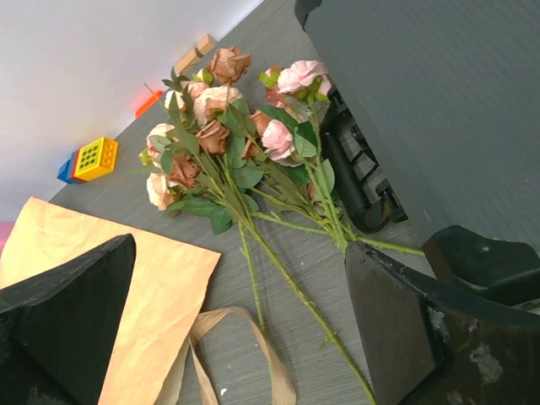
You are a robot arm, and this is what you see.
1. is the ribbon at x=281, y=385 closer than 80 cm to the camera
yes
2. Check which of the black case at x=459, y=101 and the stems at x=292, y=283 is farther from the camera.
stems
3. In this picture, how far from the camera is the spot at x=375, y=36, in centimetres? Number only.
28.8
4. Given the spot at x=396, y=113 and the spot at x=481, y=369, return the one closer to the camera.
spot at x=481, y=369
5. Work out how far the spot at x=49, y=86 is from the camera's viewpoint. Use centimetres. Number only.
62.0
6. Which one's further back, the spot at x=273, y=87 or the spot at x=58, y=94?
spot at x=58, y=94
